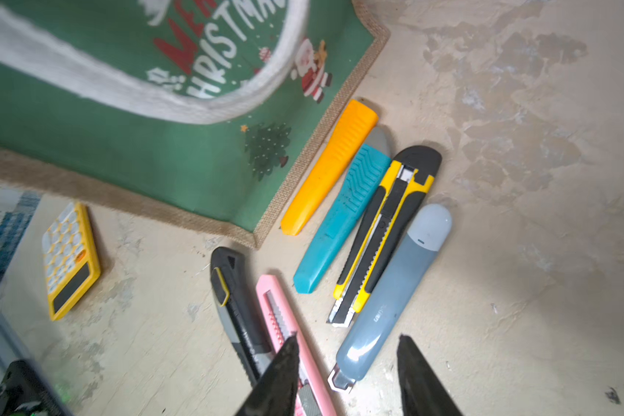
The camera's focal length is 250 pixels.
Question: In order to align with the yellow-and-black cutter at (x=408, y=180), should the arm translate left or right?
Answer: right

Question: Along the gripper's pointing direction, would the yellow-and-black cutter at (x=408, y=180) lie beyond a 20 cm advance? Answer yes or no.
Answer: no

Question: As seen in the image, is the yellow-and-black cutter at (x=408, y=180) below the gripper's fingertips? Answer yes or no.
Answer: no

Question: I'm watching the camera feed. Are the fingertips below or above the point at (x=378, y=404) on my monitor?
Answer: above

